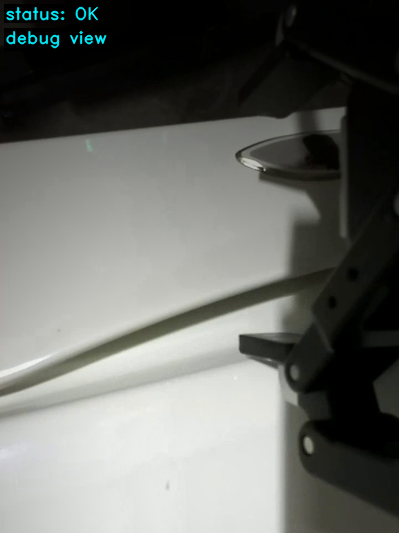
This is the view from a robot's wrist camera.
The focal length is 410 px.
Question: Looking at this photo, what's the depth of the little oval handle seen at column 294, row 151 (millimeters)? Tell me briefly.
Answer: Close to 225 mm.

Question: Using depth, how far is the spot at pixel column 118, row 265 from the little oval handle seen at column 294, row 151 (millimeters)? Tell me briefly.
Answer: Approximately 116 mm.

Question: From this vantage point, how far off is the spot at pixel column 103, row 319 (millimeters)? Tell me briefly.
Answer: Roughly 165 mm from the viewpoint.

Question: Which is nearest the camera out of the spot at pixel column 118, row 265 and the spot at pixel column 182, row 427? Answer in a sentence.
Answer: I'd say the spot at pixel column 182, row 427.

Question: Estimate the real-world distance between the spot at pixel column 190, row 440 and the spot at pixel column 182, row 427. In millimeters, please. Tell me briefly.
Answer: Around 6 mm, point to point.

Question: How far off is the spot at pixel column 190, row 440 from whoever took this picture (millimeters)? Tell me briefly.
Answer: 147 mm from the camera.

